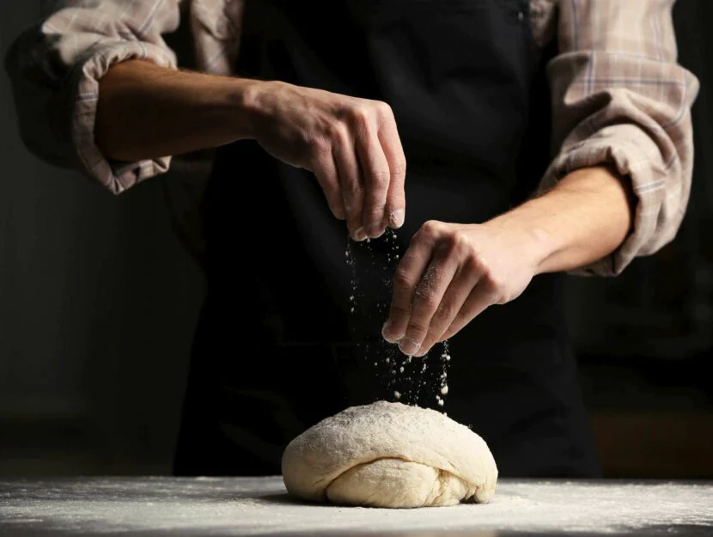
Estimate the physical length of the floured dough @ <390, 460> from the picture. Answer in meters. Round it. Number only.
0.17
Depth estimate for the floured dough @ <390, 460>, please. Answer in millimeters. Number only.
1270
